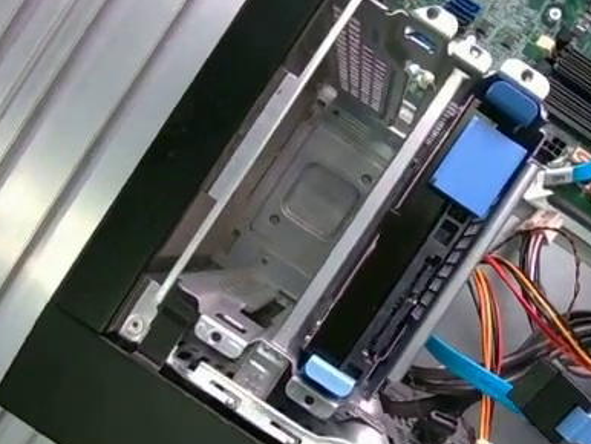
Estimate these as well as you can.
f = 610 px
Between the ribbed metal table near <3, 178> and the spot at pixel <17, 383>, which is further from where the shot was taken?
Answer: the ribbed metal table near <3, 178>
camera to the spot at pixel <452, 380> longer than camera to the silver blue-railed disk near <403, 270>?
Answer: yep
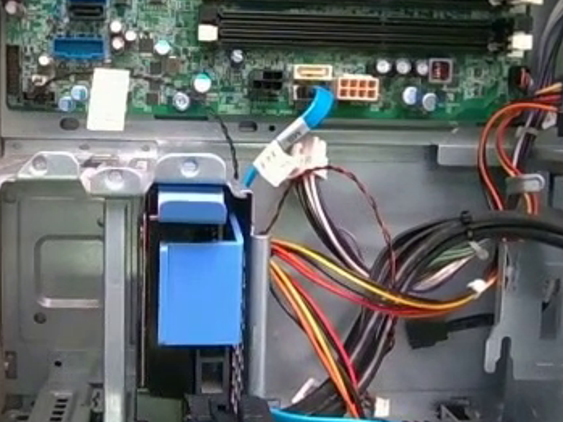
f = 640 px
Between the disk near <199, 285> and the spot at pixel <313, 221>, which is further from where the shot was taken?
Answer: the spot at pixel <313, 221>
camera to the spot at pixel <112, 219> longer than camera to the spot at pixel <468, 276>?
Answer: nope
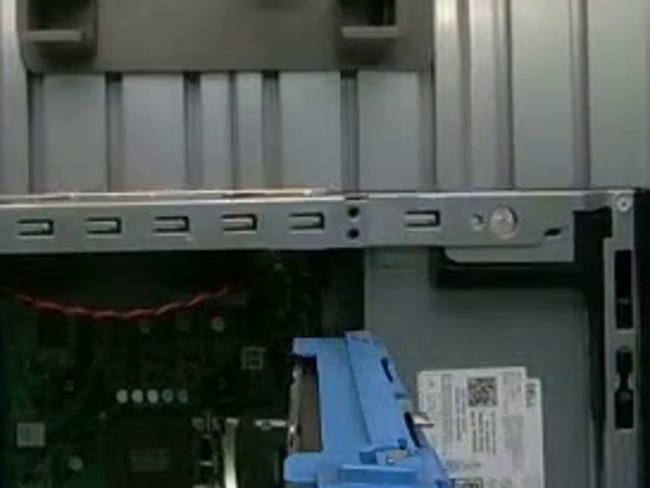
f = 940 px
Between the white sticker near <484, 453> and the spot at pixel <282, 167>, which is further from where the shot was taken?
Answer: the spot at pixel <282, 167>
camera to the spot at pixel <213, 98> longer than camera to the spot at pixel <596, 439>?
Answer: yep
